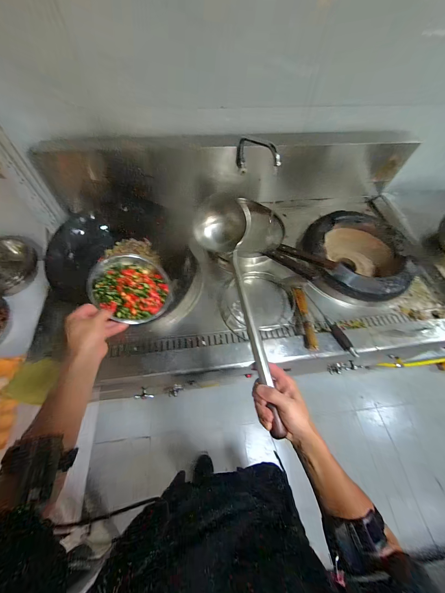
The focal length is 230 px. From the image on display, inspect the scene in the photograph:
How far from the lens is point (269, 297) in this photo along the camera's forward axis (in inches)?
32.03

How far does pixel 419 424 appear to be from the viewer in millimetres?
1193

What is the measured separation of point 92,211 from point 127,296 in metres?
0.791

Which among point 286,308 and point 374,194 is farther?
point 374,194

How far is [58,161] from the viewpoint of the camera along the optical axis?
855mm

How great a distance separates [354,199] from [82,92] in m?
1.199

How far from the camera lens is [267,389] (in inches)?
14.40

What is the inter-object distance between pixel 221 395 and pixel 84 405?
964 mm

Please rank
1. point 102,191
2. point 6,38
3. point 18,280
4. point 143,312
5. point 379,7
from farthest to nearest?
point 379,7, point 102,191, point 18,280, point 6,38, point 143,312

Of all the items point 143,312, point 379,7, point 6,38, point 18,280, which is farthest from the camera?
point 379,7

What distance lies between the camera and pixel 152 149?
3.505ft

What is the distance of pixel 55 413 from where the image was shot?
1.053ft

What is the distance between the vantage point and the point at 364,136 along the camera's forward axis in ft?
3.296

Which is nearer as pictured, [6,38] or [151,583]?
[151,583]

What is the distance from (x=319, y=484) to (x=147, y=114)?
1.332 metres

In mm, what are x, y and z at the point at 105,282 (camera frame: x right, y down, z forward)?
(-235, -28, 457)

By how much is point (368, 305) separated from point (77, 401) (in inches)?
35.05

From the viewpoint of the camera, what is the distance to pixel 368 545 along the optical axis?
30.5 centimetres

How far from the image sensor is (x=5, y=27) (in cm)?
59.7

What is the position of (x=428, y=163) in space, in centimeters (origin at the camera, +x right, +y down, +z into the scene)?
(112.4, -72.7, 124.7)

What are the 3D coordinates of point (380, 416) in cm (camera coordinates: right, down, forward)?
(81.0, 61.6, 117.5)

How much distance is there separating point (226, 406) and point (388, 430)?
0.814 metres

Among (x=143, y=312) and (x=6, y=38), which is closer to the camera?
(x=143, y=312)
